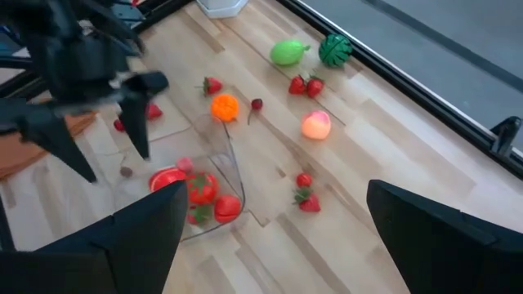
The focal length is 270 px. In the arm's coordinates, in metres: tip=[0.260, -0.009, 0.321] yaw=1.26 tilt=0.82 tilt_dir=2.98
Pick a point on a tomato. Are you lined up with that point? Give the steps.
Tomato: pixel (202, 182)
Going straight down, the gripper lands at: (302, 252)
Error right in the picture ~ -0.148 m
Error up in the picture ~ 0.099 m
Picture right, in the arm's axes = (cos(yaw), sin(yaw)) = (cos(1.26), sin(1.26)) = (0.306, 0.952)
Picture up, in the arm's axes = (-sin(yaw), cos(yaw)) = (-0.952, 0.306)
Move = error right * picture right + error up * picture up = -0.148 * (0.306, 0.952) + 0.099 * (-0.952, 0.306) = (-0.140, -0.111) m
Target = tip + move = (0.260, -0.009) + (-0.140, -0.111) = (0.120, -0.120) m
Distance to move = sqrt((-0.140)**2 + (-0.111)**2) = 0.179 m
Lined up (within 0.02 m)? 0.179 >= 0.02, so no
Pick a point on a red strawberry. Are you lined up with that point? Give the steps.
Red strawberry: pixel (315, 85)
Going straight down, the gripper lands at: (302, 252)
Error right in the picture ~ 0.043 m
Error up in the picture ~ 0.290 m
Picture right, in the arm's axes = (cos(yaw), sin(yaw)) = (cos(1.26), sin(1.26)) = (0.306, 0.952)
Picture up, in the arm's axes = (-sin(yaw), cos(yaw)) = (-0.952, 0.306)
Move = error right * picture right + error up * picture up = 0.043 * (0.306, 0.952) + 0.290 * (-0.952, 0.306) = (-0.263, 0.130) m
Target = tip + move = (0.260, -0.009) + (-0.263, 0.130) = (-0.003, 0.121) m
Distance to move = sqrt((-0.263)**2 + 0.130**2) = 0.293 m
Lined up (within 0.02 m)? 0.293 >= 0.02, so no
